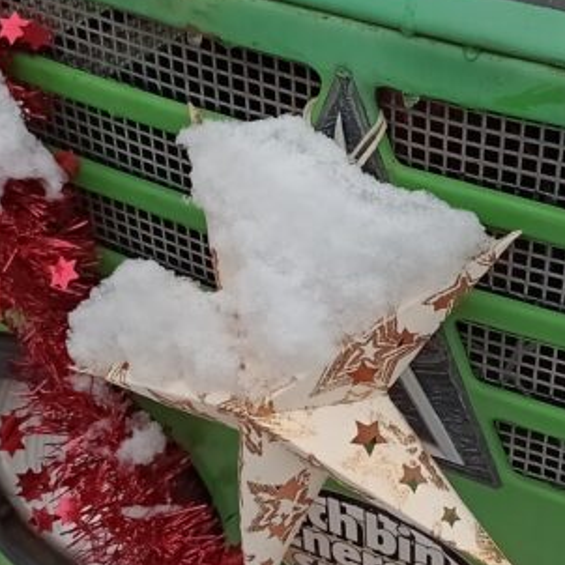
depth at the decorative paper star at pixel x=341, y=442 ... 92 centimeters
